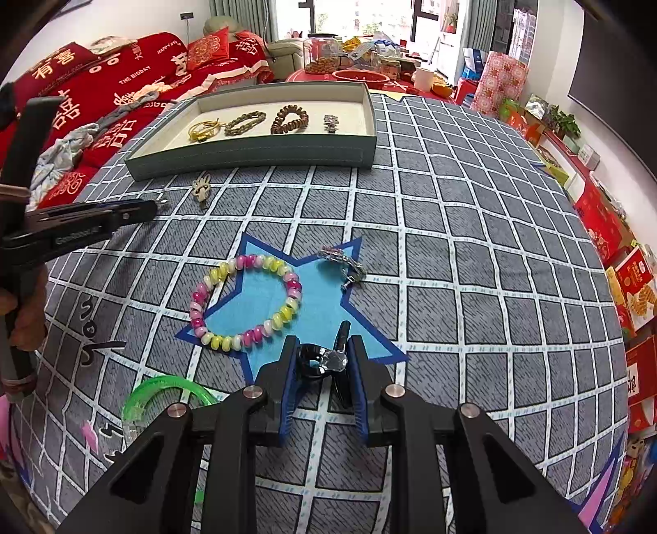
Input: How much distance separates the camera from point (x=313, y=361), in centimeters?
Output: ~12.0 centimeters
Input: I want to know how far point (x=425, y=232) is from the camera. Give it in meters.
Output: ~0.178 meters
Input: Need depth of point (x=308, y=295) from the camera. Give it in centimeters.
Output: ~15.4 centimeters
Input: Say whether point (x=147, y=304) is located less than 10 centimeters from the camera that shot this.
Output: nope
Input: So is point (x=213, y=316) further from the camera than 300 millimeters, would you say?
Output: nope
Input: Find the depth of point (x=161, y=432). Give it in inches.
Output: ~2.0 inches
